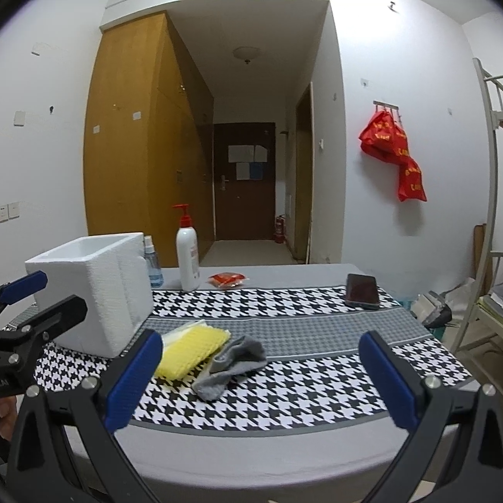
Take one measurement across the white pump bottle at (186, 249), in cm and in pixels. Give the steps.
Real span ≈ 19.9 cm
Opposite edges: (183, 204), (190, 291)
Span in the image = √((190 − 183)² + (291 − 204)²) = 87 px
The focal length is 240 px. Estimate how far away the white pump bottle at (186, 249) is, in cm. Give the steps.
Depth = focal length × real span ÷ span in the image = 240 × 19.9 ÷ 87 = 54.9 cm
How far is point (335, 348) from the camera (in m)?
0.34
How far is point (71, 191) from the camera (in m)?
1.22
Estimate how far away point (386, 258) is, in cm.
148.6
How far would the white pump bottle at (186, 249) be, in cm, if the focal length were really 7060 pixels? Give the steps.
Depth = focal length × real span ÷ span in the image = 7060 × 19.9 ÷ 87 = 1614.9 cm
